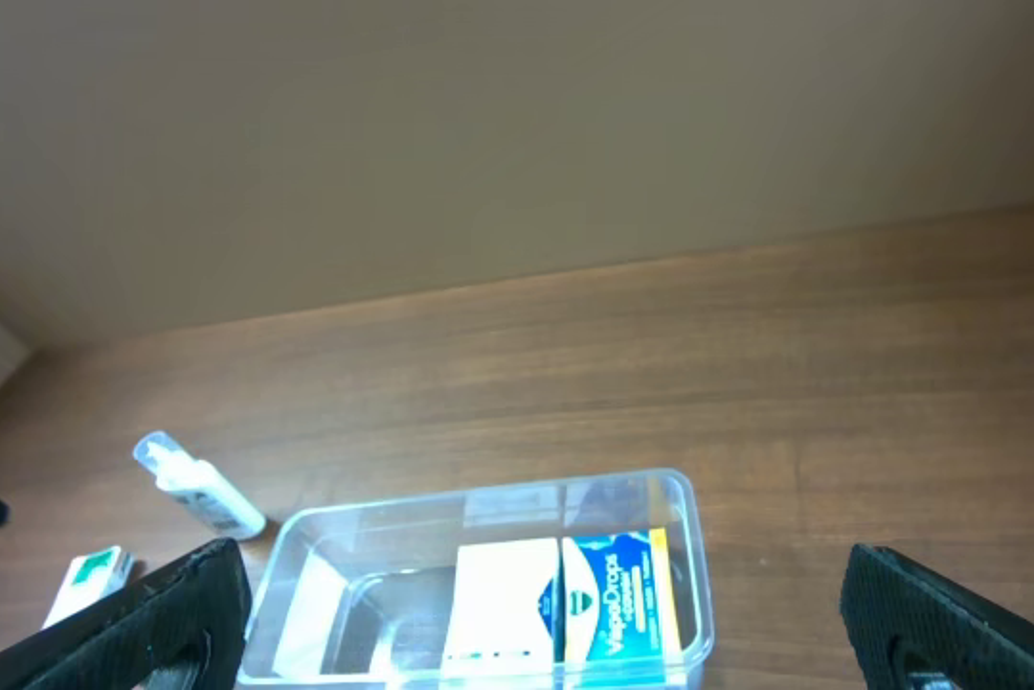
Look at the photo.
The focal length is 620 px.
* **the small white bottle at pixel x=190, y=480 real-world length:** 14.1 centimeters
* **the small white bottle at pixel x=190, y=480 depth:** 54.8 centimeters
